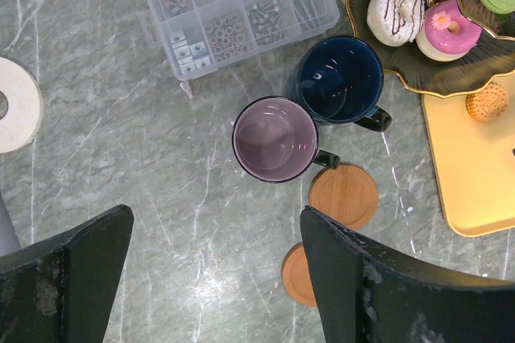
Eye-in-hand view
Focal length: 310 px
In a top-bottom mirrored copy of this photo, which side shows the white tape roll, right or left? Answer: Left.
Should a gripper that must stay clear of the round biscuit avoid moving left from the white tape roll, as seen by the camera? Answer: No.
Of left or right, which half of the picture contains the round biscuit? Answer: Right.
